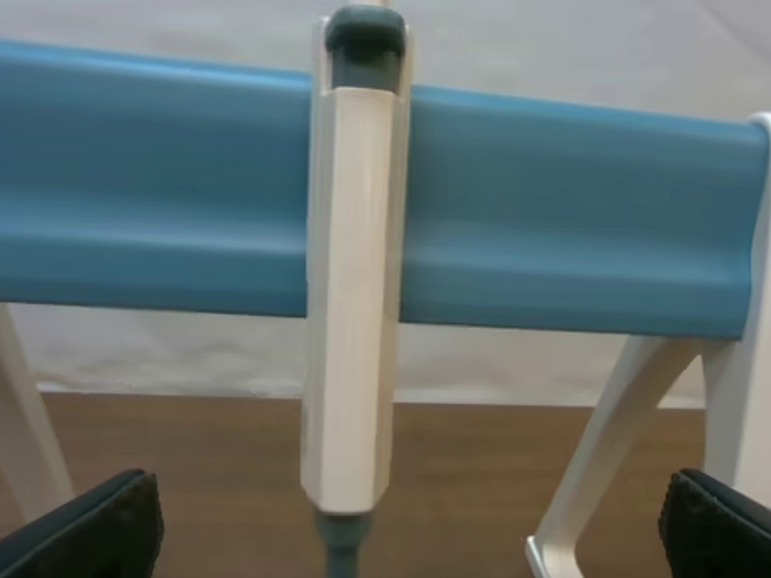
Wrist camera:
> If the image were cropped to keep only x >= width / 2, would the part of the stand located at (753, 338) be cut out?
no
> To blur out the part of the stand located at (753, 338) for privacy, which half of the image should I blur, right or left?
right
